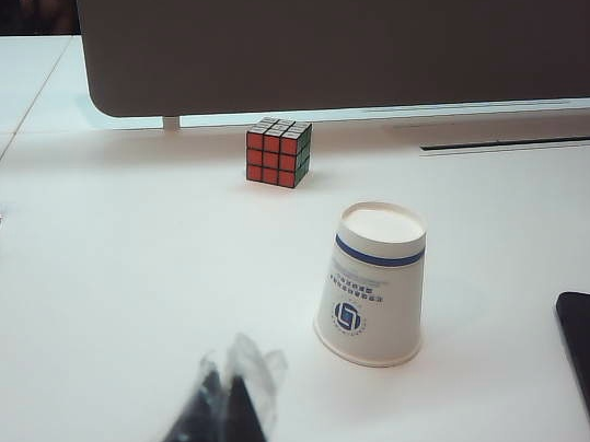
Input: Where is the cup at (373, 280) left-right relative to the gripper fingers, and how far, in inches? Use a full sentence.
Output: Seen from the wrist camera, the cup at (373, 280) is offset from the fingertips by 2.7 inches to the right.
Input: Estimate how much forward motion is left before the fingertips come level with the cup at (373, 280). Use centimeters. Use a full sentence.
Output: Moving straight along its axis, the tool tip reaches the level of the cup at (373, 280) after 16.4 centimeters.
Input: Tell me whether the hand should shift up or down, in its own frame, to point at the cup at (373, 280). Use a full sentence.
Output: In gripper coordinates, pointing straight at the cup at (373, 280) requires the gripper to move down.
